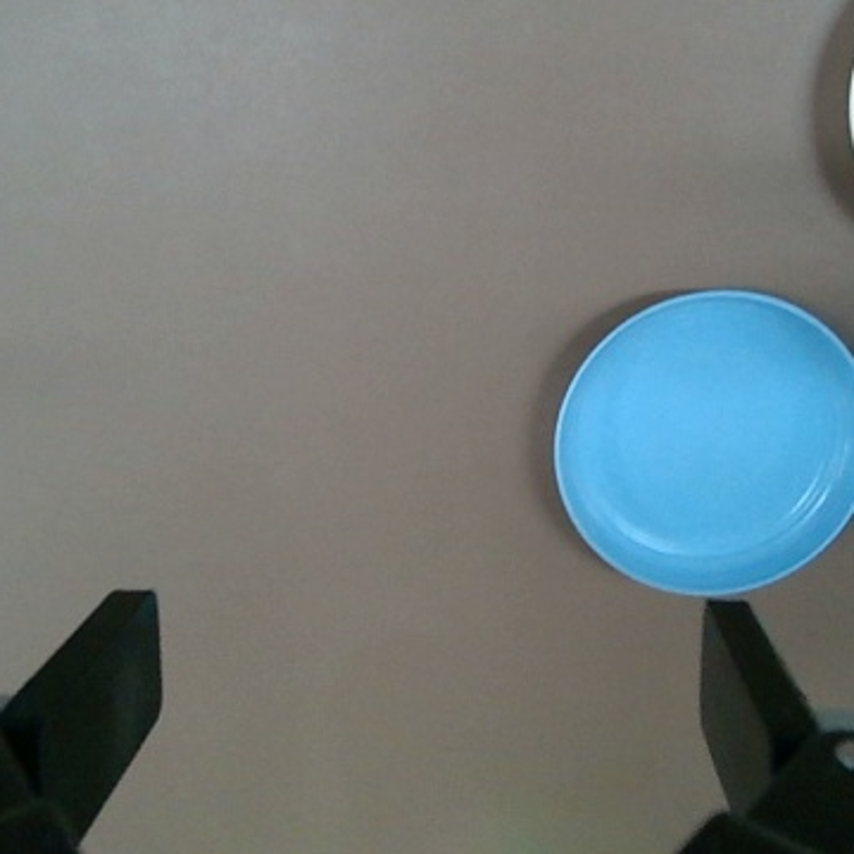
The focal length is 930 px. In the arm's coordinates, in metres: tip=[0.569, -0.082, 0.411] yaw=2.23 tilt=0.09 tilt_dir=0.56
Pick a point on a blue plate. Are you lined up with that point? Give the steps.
Blue plate: at (717, 417)
Where the gripper would land: (479, 280)
Gap right in the image: about 0.148 m
Gap up in the image: about -0.090 m
Image right, in the arm's axes = (cos(yaw), sin(yaw)) = (cos(2.23), sin(2.23)) = (-0.612, 0.790)
Image up, in the arm's axes = (-sin(yaw), cos(yaw)) = (-0.790, -0.612)
Move = gap right * image right + gap up * image up = 0.148 * (-0.612, 0.790) + (-0.090) * (-0.790, -0.612) = (-0.019, 0.172) m
New position = tip + move = (0.569, -0.082) + (-0.019, 0.172) = (0.550, 0.090) m
Distance to move = sqrt((-0.019)^2 + 0.172^2) = 0.173 m
Lined up (within 0.02 m)? 0.173 >= 0.02, so no
